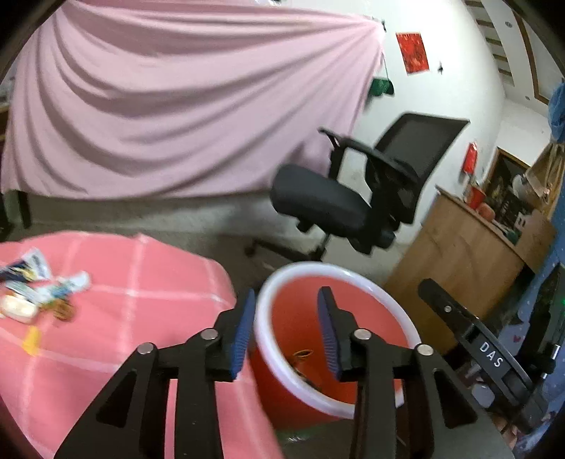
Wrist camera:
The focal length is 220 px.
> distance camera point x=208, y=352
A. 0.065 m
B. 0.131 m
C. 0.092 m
A
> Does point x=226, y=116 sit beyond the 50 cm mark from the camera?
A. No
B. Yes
B
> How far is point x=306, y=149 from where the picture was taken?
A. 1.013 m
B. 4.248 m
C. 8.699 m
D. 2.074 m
A
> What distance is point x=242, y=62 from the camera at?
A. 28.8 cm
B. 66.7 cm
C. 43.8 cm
B
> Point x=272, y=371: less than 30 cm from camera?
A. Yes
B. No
A
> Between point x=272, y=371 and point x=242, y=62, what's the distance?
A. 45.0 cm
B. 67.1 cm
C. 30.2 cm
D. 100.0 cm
D
